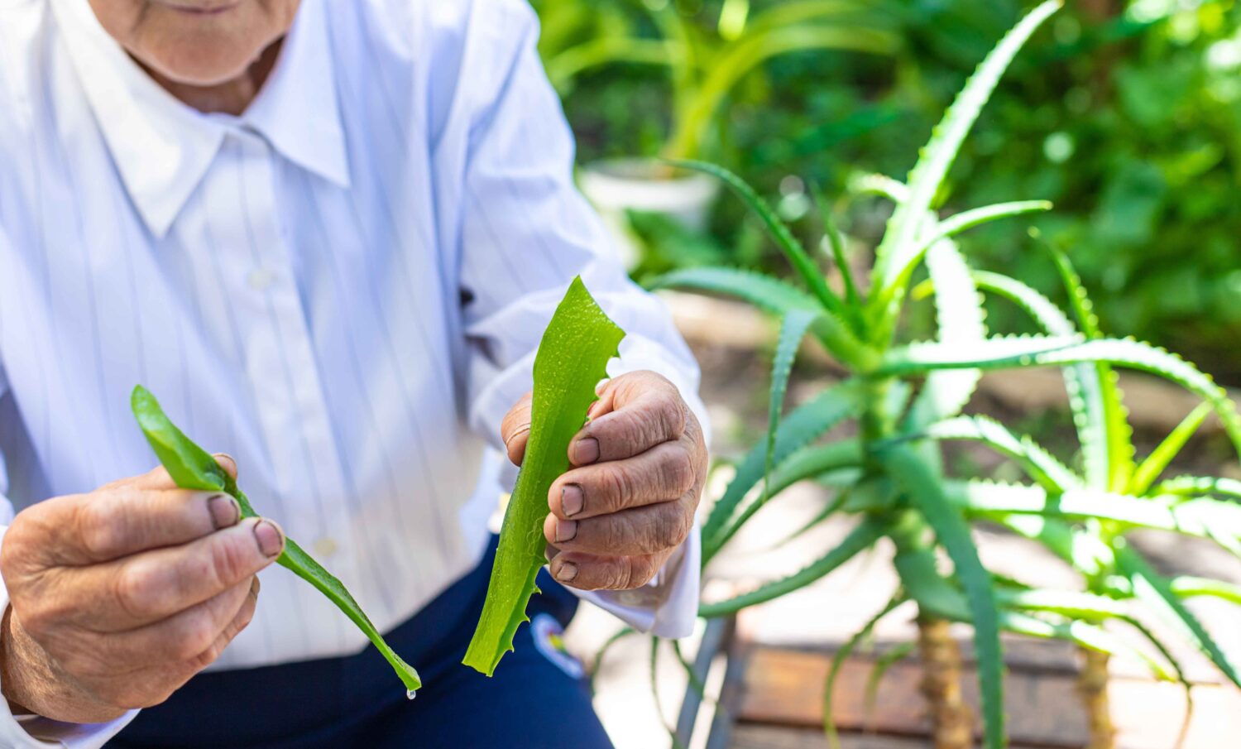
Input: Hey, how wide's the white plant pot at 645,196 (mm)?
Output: Around 158 mm across.
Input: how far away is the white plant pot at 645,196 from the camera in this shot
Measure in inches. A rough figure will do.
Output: Roughly 84 in.
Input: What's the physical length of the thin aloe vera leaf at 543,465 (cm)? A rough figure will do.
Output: Approximately 16 cm.
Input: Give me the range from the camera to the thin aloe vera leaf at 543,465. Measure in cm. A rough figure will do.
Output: Somewhere near 74 cm.
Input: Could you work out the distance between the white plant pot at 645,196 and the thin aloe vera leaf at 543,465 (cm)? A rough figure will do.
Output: They're about 142 cm apart.
